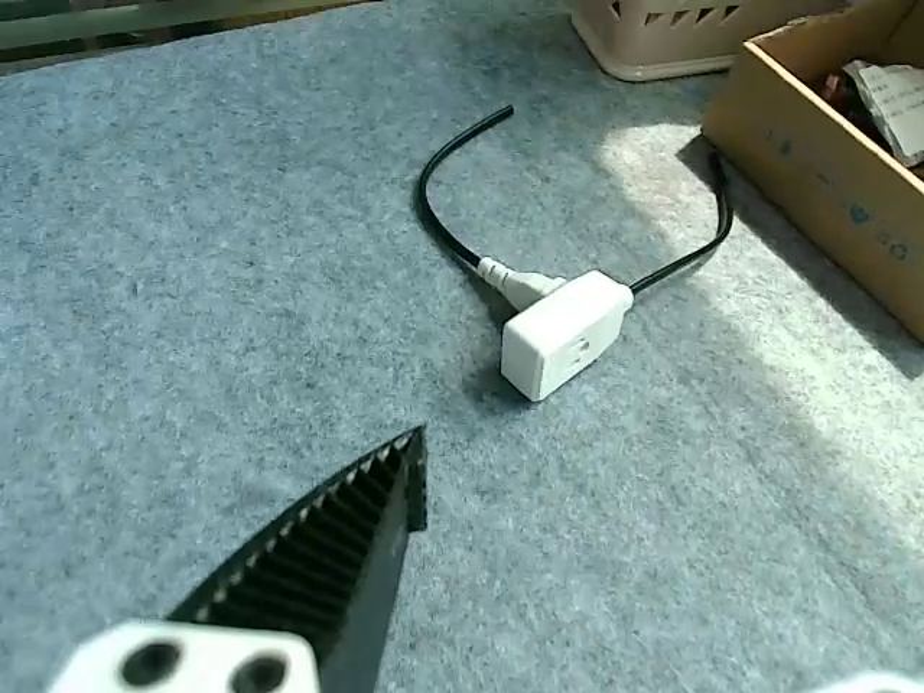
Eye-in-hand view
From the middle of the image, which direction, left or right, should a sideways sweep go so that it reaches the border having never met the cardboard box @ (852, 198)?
left
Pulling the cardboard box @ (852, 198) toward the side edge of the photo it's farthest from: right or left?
left
